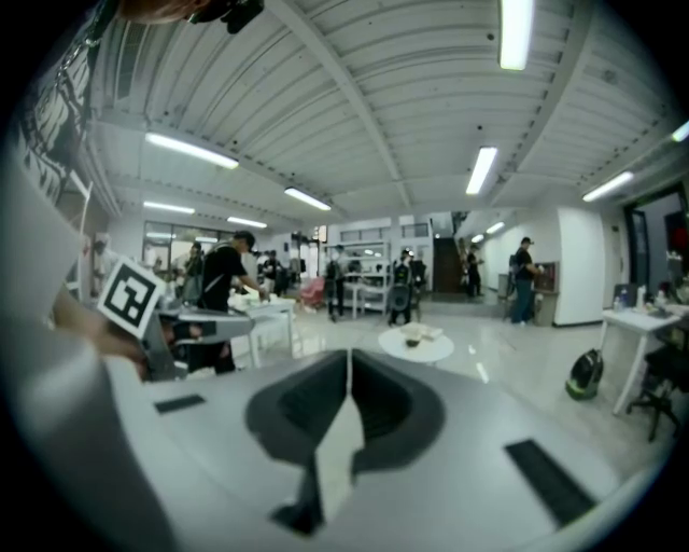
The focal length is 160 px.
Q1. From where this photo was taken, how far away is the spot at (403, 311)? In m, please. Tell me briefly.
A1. In camera coordinates, the spot at (403, 311) has a depth of 2.96 m.

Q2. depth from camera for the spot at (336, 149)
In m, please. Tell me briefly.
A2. The spot at (336, 149) is at a depth of 2.07 m.

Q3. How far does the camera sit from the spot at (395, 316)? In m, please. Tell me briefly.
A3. The spot at (395, 316) appears at a camera distance of 3.07 m.

